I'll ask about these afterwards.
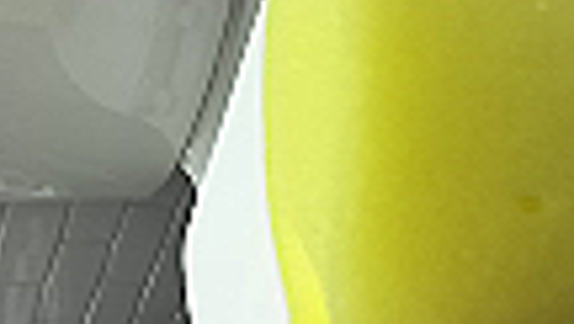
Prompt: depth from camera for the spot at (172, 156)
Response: About 51.2 cm from the camera.

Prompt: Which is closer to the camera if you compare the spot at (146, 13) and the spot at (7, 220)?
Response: The closer one is the spot at (146, 13).

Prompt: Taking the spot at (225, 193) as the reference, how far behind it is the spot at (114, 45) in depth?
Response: The gap is 7.1 cm.

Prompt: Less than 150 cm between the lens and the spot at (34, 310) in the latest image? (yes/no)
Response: yes

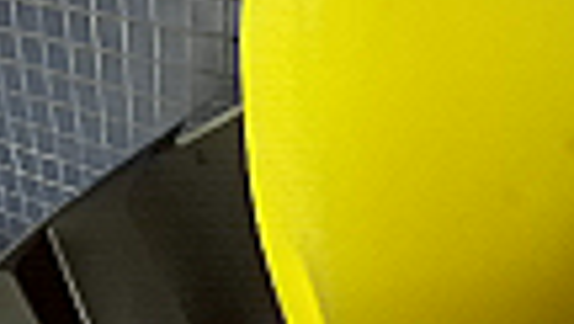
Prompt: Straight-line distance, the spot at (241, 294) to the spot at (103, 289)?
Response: The distance is about 20.2 cm.

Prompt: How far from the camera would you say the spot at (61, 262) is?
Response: It's 49.5 cm away.

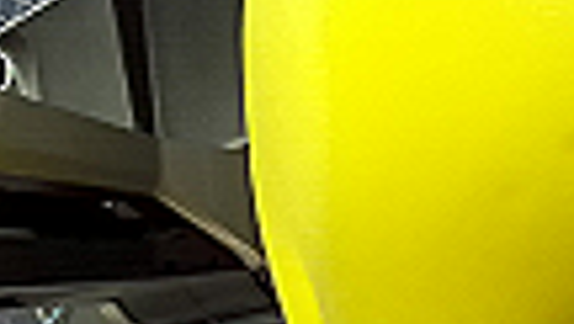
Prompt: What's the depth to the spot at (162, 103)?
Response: Roughly 50.3 cm.

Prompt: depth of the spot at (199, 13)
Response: 49.2 cm.

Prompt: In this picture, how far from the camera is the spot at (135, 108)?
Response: The spot at (135, 108) sits about 48.6 cm away.

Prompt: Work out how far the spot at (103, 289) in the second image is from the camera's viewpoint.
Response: About 46.6 cm from the camera.

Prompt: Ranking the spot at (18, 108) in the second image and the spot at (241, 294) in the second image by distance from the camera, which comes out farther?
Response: The spot at (18, 108) in the second image is more distant.

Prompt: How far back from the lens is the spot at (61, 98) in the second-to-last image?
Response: The depth is 74.7 cm.

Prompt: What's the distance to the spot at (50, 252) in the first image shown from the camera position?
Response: It's roughly 74.3 cm from the lens.

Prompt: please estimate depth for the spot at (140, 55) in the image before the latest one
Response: It's 64.4 cm away.

